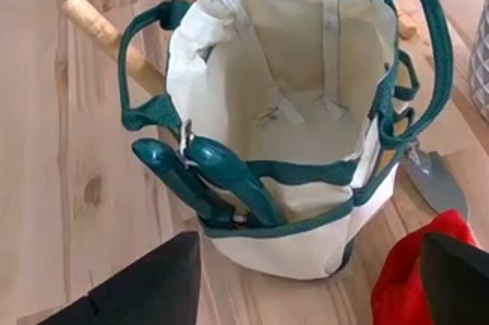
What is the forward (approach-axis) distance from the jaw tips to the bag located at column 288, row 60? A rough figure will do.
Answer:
0.32m
